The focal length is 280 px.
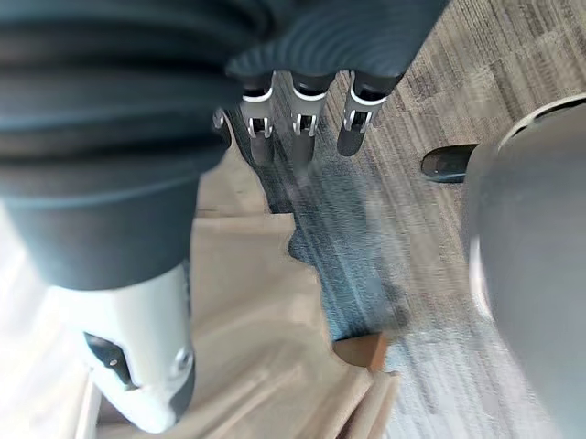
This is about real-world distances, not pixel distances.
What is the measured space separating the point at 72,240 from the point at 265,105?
0.360ft

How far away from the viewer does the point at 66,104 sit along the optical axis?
4.3 cm

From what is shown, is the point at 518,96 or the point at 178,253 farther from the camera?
the point at 518,96

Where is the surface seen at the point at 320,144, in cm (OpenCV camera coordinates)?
(7.7, -19.3, 61.7)

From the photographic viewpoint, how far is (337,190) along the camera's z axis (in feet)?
2.06

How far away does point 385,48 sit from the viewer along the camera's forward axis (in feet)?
0.26

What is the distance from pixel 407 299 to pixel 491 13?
55.4cm

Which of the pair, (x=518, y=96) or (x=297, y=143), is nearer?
(x=297, y=143)

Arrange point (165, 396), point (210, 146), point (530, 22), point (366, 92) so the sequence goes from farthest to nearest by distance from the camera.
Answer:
point (530, 22), point (366, 92), point (165, 396), point (210, 146)

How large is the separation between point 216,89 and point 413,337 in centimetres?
73.0

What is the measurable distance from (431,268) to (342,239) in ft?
0.64

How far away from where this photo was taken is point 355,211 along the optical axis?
0.62 m

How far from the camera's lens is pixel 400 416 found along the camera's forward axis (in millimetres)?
726

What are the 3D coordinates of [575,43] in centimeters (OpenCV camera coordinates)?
(45.7, -29.5, 41.6)

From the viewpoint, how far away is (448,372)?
64.0cm

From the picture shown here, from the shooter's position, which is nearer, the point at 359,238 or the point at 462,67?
the point at 462,67

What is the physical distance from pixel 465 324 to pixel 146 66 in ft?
2.39

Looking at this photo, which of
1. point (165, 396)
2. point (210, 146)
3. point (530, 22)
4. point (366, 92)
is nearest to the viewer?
point (210, 146)

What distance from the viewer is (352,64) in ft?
0.27

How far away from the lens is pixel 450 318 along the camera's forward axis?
608 millimetres

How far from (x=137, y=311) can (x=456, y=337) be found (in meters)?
0.72

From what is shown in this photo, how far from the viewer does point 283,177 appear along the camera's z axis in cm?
66.9

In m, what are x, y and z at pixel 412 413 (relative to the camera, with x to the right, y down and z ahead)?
(0.325, 0.472, 0.708)
